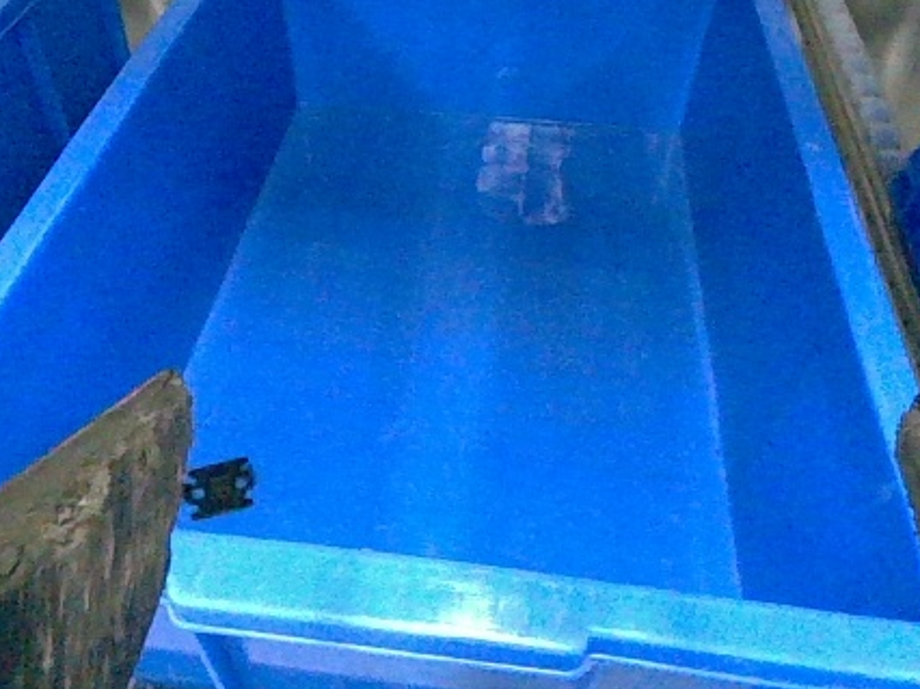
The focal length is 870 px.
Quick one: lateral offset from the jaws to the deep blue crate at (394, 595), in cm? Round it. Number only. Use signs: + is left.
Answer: 3
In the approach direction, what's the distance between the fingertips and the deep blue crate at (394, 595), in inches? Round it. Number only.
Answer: 3
